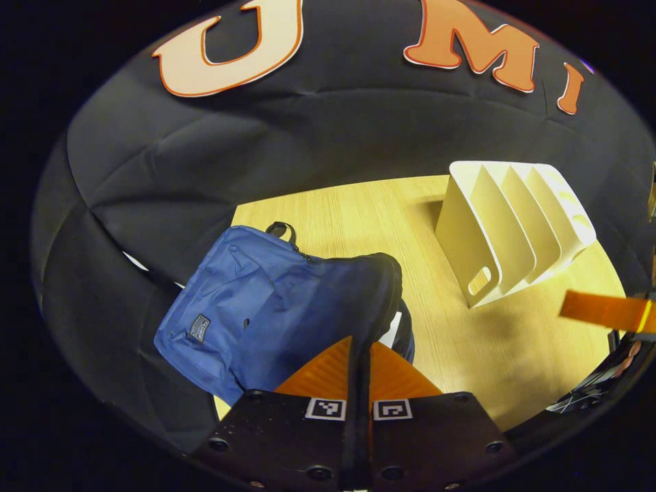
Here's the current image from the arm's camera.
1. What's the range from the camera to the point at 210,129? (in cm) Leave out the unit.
34.9
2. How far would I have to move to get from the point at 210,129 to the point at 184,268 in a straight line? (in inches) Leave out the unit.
20.7
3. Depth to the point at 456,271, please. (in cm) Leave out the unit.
39.3
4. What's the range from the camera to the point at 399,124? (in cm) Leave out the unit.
39.7
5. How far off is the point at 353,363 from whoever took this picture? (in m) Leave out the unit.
0.103
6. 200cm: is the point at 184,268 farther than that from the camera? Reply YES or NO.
NO
